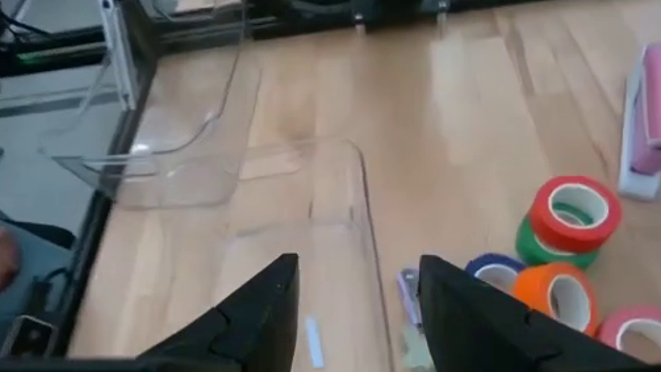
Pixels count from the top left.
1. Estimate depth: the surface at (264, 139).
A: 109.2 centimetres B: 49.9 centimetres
B
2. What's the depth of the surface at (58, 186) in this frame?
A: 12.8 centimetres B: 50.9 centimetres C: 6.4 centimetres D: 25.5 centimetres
B
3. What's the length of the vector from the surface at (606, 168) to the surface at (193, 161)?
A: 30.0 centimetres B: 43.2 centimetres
B
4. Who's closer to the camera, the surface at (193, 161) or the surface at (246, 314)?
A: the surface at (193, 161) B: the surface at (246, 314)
B
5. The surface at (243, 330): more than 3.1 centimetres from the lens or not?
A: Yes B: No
A
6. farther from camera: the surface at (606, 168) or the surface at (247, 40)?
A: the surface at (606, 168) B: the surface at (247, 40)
B
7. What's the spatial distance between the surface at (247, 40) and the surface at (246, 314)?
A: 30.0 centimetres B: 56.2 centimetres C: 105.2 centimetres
B
